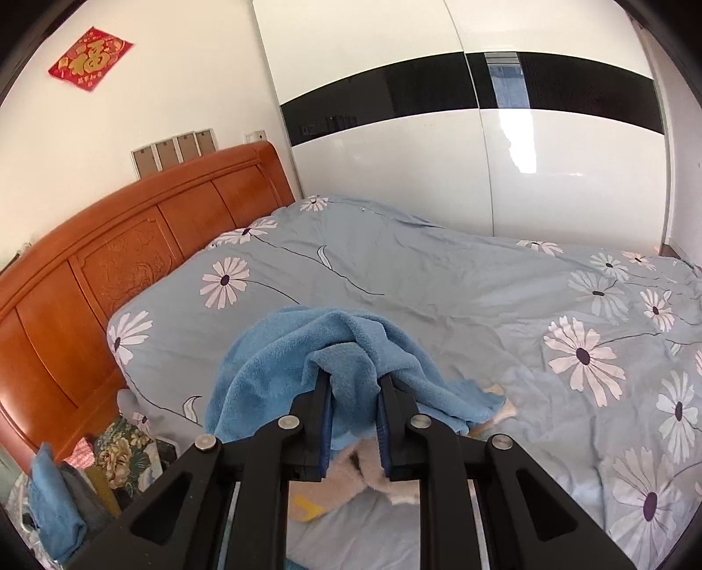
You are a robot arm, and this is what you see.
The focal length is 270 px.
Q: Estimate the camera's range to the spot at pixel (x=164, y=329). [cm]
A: The camera is 53.7 cm from the spot at pixel (x=164, y=329).
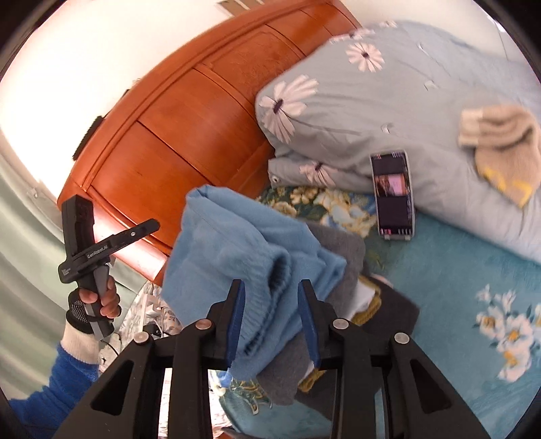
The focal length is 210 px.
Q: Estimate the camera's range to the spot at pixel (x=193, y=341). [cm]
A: The camera is 6.4 cm from the spot at pixel (x=193, y=341).
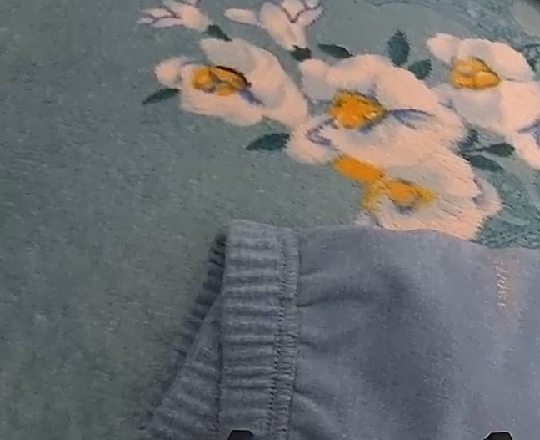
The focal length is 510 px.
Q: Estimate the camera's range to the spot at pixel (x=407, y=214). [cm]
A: The camera is 21.5 cm from the spot at pixel (x=407, y=214).
